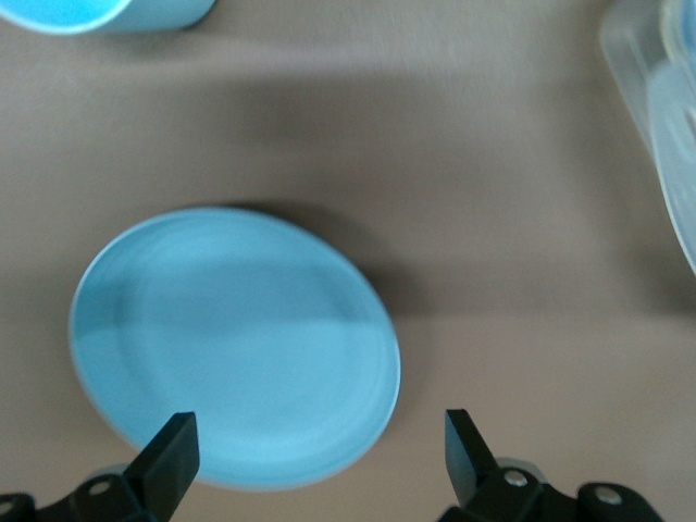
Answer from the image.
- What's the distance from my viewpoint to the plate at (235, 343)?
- 0.280 m.
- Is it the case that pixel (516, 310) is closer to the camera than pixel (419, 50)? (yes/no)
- No.
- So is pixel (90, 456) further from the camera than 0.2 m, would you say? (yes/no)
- Yes.
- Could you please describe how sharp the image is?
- The image is somewhat soft and blurry overall.
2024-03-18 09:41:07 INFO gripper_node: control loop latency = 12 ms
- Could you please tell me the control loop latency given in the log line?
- 12 ms
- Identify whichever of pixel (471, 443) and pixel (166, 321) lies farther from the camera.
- Pixel (166, 321).
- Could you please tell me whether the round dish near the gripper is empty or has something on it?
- It is empty
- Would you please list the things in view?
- A blue plate, part of a blue container, part of a clear plastic container, black gripper fingers
